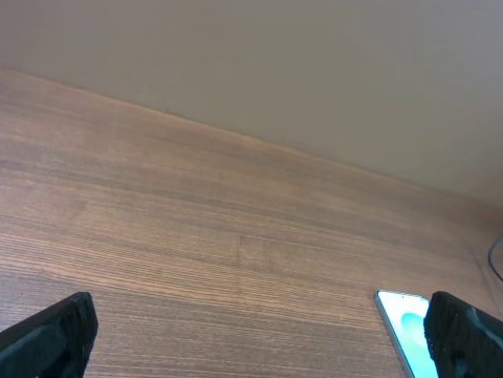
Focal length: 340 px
Query: tcp to the phone along the approach axis, how far
Result: About 202 mm.
Query: Identify whether the phone is left or right of the gripper in the image.
Result: right
